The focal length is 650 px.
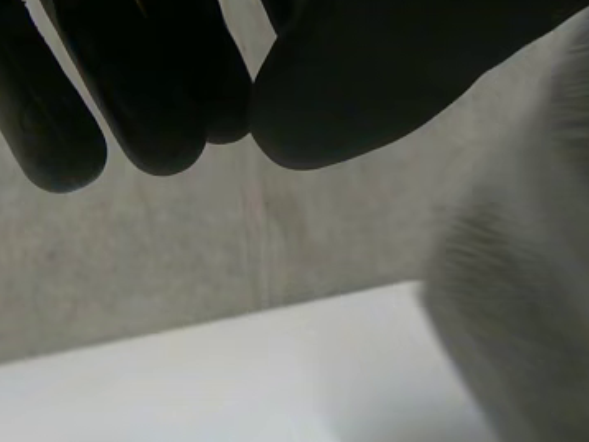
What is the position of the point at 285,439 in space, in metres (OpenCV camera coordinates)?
(-0.007, 0.158, 0.479)

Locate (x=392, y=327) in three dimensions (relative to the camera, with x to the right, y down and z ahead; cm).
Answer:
(9.3, 10.2, 63.9)

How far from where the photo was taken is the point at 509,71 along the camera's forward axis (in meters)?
0.727

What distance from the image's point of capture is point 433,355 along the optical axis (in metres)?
0.580

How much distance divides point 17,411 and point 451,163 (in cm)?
50.8

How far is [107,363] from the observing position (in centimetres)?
61.0

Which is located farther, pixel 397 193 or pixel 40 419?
pixel 397 193

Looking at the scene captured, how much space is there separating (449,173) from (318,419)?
0.350m

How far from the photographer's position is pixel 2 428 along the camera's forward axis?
0.519 meters

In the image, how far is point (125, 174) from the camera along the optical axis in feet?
2.032

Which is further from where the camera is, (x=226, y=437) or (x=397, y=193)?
(x=397, y=193)

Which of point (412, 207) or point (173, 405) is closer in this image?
point (173, 405)

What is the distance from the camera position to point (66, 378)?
0.588 metres

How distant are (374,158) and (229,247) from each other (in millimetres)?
182

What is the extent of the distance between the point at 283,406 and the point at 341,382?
57 mm

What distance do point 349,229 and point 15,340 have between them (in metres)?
0.364

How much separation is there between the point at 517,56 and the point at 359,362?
15.31 inches

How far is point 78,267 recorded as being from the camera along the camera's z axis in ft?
2.057

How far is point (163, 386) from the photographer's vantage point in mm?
564

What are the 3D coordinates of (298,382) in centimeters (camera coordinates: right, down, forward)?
(0.2, 13.5, 55.6)

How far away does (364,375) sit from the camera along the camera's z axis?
0.557 metres
